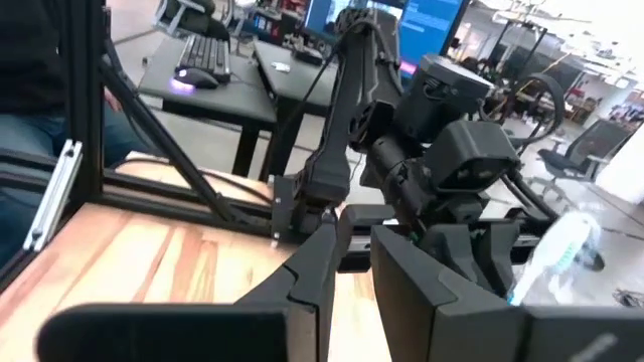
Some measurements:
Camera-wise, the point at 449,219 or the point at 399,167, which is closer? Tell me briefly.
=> Closer: the point at 449,219
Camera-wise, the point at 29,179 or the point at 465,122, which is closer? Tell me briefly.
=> Closer: the point at 465,122
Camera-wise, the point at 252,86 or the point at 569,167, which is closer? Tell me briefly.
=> Closer: the point at 252,86
